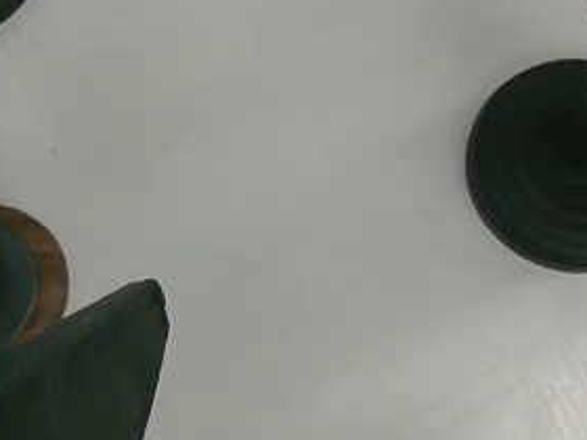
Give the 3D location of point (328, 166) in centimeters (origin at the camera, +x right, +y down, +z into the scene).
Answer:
(1.9, -2.8, 43.0)

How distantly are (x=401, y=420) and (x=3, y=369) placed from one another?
0.989 ft

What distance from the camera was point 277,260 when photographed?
0.419m

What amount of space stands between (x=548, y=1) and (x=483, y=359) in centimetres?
20.1

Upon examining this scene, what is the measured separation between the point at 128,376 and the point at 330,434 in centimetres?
26.8

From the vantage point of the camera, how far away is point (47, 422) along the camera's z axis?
0.109 metres

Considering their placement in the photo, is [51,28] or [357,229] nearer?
[357,229]

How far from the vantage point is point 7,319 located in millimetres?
422

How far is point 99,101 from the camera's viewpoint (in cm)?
46.2

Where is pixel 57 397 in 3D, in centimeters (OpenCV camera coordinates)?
(-3.0, 2.3, 11.2)

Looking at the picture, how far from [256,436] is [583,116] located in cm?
21.3

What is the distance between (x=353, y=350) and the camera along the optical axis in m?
0.399

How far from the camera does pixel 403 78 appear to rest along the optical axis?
0.438 metres

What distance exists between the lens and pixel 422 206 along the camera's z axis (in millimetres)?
415

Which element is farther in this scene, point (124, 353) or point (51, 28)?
point (51, 28)

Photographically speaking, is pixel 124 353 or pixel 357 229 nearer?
pixel 124 353

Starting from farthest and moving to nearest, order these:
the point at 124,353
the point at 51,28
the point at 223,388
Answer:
the point at 51,28
the point at 223,388
the point at 124,353

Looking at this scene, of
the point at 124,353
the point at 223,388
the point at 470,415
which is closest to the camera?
the point at 124,353

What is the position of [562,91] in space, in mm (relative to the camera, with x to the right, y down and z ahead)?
(137, -66, 404)

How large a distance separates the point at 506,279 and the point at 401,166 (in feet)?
0.262

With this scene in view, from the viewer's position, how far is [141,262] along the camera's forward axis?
0.431 meters

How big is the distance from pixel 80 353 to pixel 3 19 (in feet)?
1.355

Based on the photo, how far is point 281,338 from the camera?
40.7 centimetres
